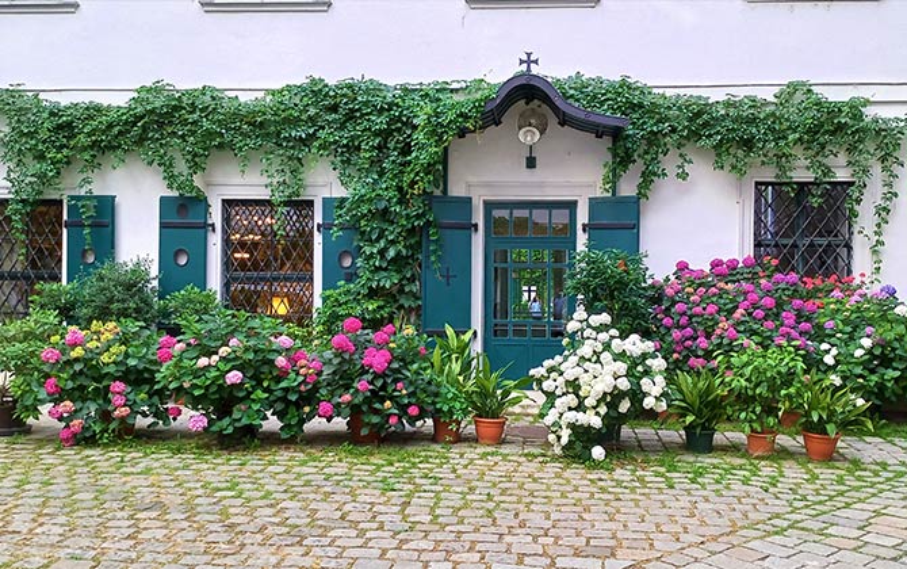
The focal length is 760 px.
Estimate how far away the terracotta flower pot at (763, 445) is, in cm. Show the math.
Edge pixels: (746, 443), (775, 443)
Physical size ≈ 23.3 cm
Size in the image = 775 - 746 = 29 px
Depth = focal length · physical size / size in the image = 760 · 23.3 / 29 = 610.6 cm
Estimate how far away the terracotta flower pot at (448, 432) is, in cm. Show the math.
Edge pixels: (433, 430), (460, 430)
Physical size ≈ 22.8 cm
Size in the image = 460 - 433 = 27 px
Depth = focal length · physical size / size in the image = 760 · 22.8 / 27 = 641.8 cm
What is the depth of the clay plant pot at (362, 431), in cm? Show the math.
Edge pixels: (350, 416), (378, 443)
Physical size ≈ 31.7 cm
Size in the image = √((378 - 350)² + (443 - 416)²) = 39 px
Depth = focal length · physical size / size in the image = 760 · 31.7 / 39 = 617.7 cm
